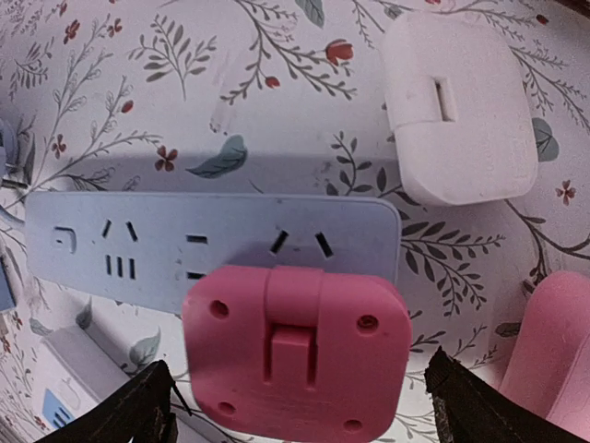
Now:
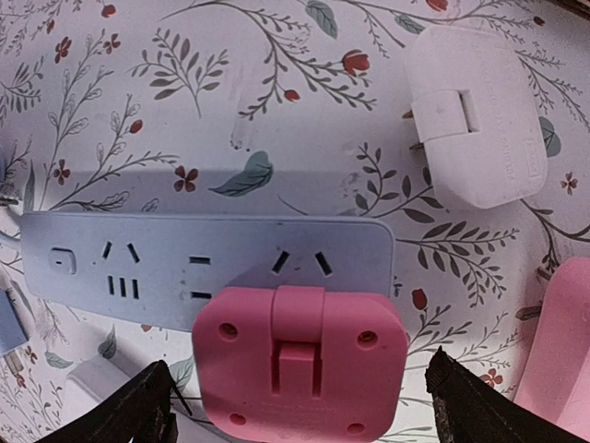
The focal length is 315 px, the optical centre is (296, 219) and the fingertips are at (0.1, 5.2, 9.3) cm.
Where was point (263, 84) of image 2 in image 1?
[246, 70]
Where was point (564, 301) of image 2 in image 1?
[546, 318]
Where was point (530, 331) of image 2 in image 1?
[509, 350]
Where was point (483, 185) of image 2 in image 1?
[455, 178]
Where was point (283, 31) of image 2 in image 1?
[271, 20]
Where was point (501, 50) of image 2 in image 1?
[492, 43]
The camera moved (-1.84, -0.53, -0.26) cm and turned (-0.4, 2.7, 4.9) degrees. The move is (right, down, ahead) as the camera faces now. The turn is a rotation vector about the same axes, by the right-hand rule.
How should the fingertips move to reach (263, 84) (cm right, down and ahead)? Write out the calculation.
Match in image 1: (246, 70)
Lens distortion: significant, but it mostly cancels in the depth
Without the rotation = (246, 70) rotated by (0.4, -2.7, -4.9) degrees = (218, 71)
Parallax in x = 218 - 263 = -45 px
Pixels from centre = 218 - 296 = -78 px
Depth = (focal length * move right - pixels from centre * move ahead) / parallax = (315 * (-1.84) - (-78) * (-0.26)) / (-45) = (-579.6 - 20.28) / (-45) = -599.88 / (-45) = 13.3 cm
Right of the camera ≈ -1.5 cm
Down from the camera ≈ -6.1 cm
From the fingertips = (right, down, depth) - fingertips = (-1.5, -6.1, 13.3) - (0.1, 5.2, 9.3) = (-1.6, -11.3, 4.0) cm
Would closing now pinch that exact spot? no
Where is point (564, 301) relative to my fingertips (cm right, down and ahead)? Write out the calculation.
Match in image 1: (546, 318)
Lens distortion: too large to triangulate
Depth by eye ≈ 8.1 cm
Right of the camera ≈ 9.6 cm
Down from the camera ≈ 2.9 cm
From the fingertips = (right, down, depth) - fingertips = (9.6, 2.9, 8.1) - (0.1, 5.2, 9.3) = (9.5, -2.3, -1.2) cm
Would closing now pinch that exact spot? no
